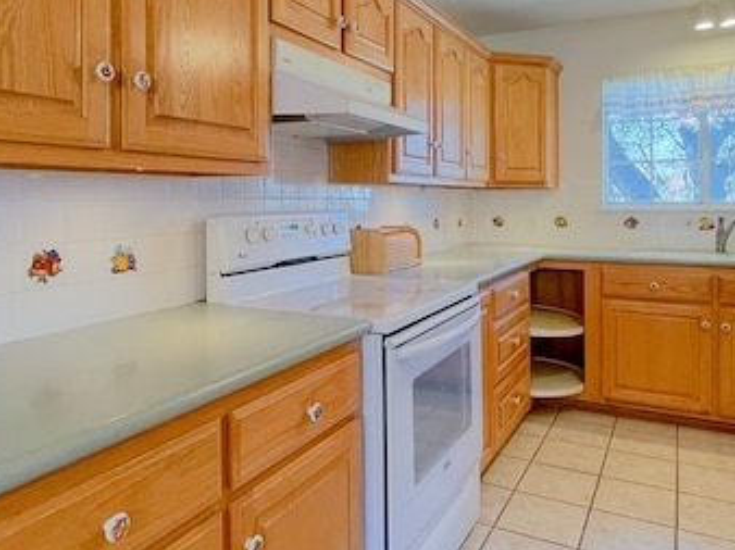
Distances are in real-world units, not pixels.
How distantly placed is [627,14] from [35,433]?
12.1ft

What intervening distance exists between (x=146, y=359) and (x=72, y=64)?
1.92 ft

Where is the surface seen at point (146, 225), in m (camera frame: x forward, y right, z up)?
(1.63, -0.62, 0.15)

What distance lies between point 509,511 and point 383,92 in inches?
65.7

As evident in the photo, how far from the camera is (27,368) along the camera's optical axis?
3.77 ft

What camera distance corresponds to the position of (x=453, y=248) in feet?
12.0

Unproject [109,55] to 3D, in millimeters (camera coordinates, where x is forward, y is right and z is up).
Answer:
(1105, -508, 437)

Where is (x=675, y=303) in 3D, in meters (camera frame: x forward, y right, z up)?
(2.99, 1.57, -0.13)

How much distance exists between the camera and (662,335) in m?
3.04

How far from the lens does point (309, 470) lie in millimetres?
1330

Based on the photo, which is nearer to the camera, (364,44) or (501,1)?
(364,44)

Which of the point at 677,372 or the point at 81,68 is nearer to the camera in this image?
the point at 81,68

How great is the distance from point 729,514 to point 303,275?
1830 millimetres

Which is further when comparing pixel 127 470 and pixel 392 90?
pixel 392 90

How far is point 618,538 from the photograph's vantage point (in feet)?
7.09

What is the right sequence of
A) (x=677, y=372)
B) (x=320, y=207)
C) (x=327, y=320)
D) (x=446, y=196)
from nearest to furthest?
(x=327, y=320), (x=320, y=207), (x=677, y=372), (x=446, y=196)

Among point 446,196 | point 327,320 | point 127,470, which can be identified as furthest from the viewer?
point 446,196

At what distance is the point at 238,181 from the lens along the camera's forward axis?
6.32 ft

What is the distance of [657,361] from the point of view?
10.0 ft

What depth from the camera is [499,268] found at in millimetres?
2618

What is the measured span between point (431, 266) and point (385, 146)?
0.69 m

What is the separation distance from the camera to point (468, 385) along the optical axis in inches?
83.4

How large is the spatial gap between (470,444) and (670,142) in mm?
2383
